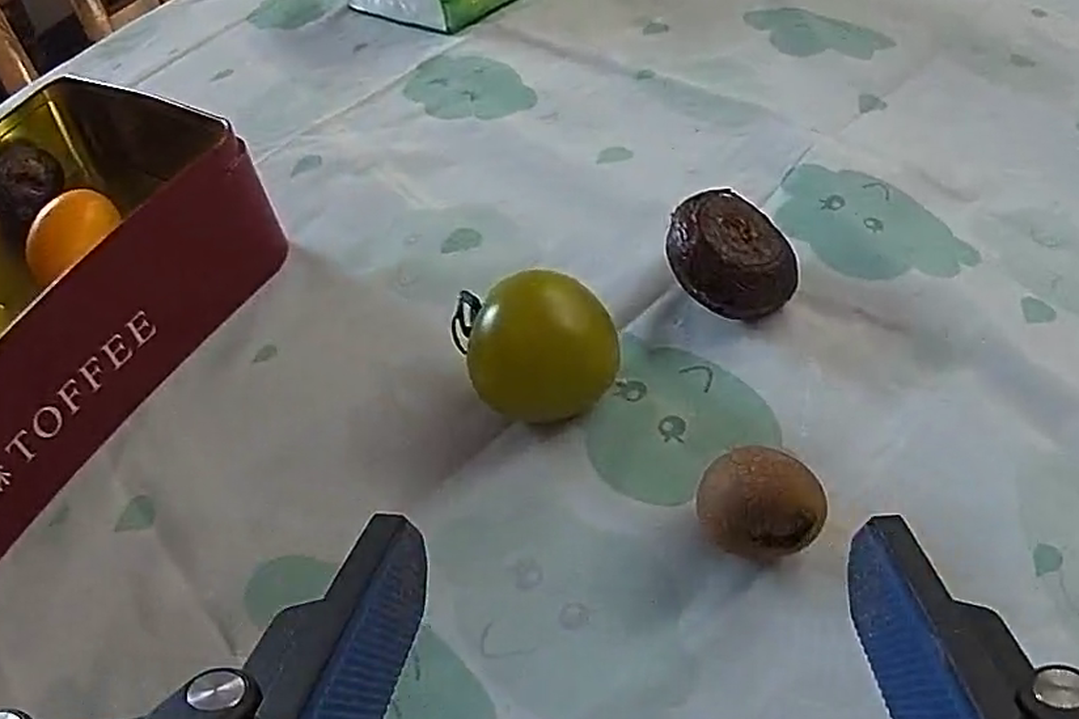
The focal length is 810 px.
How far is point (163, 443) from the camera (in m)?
0.202
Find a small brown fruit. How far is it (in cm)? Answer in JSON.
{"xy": [760, 504], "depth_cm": 15.7}
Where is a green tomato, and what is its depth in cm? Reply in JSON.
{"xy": [542, 338], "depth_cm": 18.3}
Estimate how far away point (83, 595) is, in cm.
16.8
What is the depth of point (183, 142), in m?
0.258
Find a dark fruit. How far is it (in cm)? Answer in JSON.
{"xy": [731, 256], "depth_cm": 20.7}
